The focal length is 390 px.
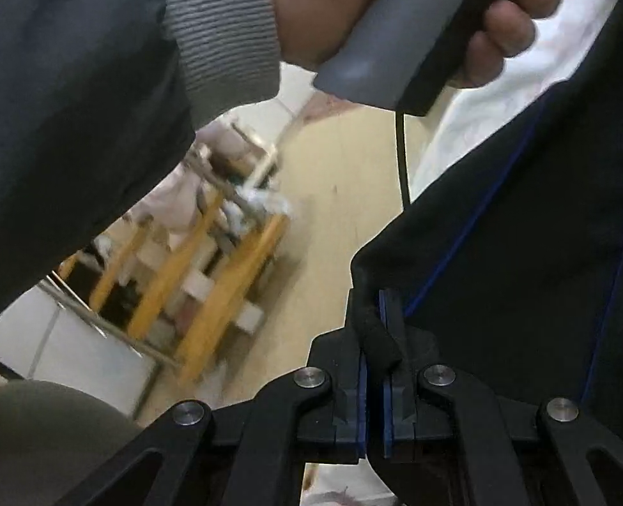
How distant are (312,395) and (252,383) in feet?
4.48

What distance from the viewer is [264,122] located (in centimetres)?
217.5

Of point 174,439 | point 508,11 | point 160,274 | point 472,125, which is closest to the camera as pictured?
point 174,439

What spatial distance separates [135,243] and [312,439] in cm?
167.5

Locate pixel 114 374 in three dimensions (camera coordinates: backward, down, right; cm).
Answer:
(-189.4, 69.1, -109.7)

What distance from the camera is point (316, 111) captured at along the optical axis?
231.0cm

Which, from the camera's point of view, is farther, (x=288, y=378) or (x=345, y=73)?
(x=345, y=73)

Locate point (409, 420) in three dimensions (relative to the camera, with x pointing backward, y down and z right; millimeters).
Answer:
(-74, 35, 19)

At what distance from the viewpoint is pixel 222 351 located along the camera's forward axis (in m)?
1.61

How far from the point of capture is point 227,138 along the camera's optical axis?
1.34m

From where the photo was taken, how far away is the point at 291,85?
7.190 feet

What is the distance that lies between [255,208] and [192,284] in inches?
15.86

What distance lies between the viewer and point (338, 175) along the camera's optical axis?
5.364 ft

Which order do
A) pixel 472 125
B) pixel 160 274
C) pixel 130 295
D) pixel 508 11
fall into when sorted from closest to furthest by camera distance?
pixel 508 11 → pixel 472 125 → pixel 160 274 → pixel 130 295

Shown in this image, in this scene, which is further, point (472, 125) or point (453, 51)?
point (472, 125)

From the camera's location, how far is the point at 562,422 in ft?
0.20

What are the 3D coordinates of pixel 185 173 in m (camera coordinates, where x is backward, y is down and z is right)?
(-1.225, -0.249, -0.420)

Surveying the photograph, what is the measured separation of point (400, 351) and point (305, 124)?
7.748ft

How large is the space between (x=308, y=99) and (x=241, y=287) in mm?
1363

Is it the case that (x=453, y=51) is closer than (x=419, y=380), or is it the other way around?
(x=419, y=380)

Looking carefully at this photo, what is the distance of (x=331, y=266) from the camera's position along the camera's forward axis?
1.34 metres

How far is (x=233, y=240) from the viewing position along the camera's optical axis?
64.29 inches

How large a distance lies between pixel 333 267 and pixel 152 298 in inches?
28.86
